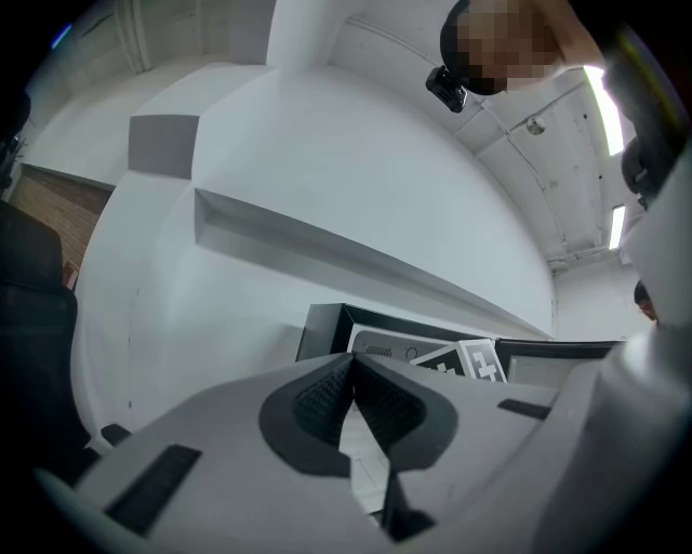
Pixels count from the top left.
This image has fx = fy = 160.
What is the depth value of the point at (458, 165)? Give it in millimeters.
The camera is 1015mm from the point at (458, 165).
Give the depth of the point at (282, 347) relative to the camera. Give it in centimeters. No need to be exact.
52cm.
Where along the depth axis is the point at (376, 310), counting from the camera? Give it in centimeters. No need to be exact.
Looks like 68cm.
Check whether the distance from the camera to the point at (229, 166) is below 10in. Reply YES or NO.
NO
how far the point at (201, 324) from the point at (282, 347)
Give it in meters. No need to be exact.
0.30m
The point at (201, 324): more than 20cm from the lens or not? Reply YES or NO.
YES
